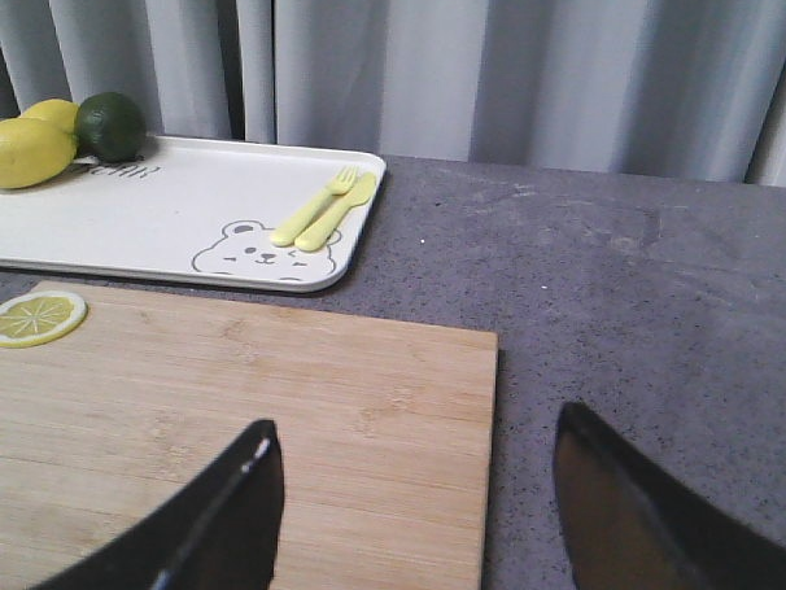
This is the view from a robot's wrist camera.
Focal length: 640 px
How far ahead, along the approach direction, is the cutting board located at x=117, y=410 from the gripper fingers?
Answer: 20.9cm.
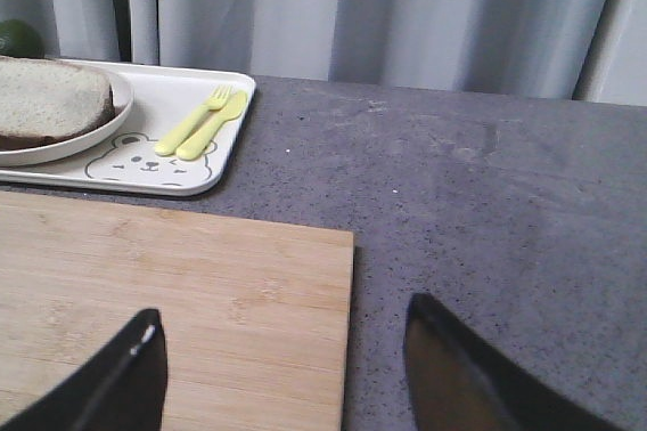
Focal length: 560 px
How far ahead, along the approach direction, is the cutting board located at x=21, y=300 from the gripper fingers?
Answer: 20.8cm.
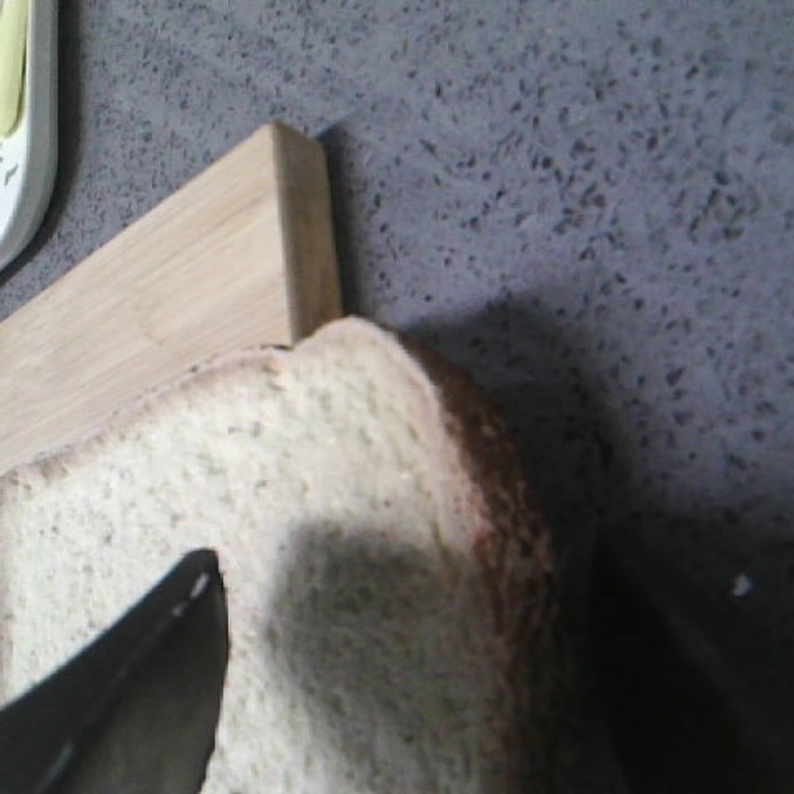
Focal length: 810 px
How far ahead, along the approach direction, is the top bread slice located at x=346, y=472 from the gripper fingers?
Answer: 1.6cm.
